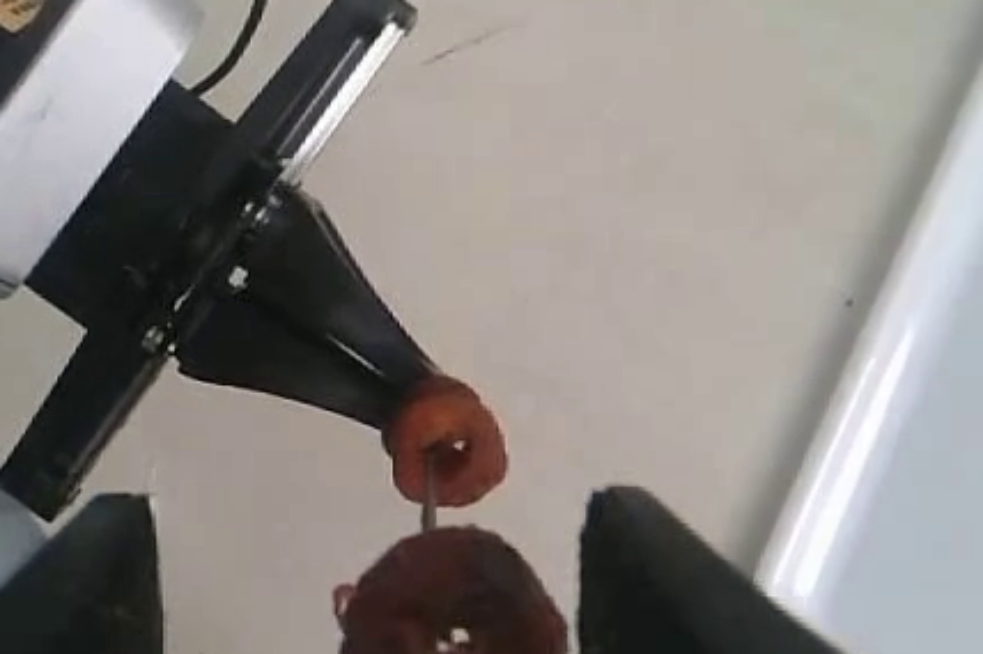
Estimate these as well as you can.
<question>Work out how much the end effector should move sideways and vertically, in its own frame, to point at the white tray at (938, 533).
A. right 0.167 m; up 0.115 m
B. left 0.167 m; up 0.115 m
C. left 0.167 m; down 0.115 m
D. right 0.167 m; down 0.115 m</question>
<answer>D. right 0.167 m; down 0.115 m</answer>
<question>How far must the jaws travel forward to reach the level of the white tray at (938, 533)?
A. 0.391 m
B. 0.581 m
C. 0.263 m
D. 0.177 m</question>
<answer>D. 0.177 m</answer>
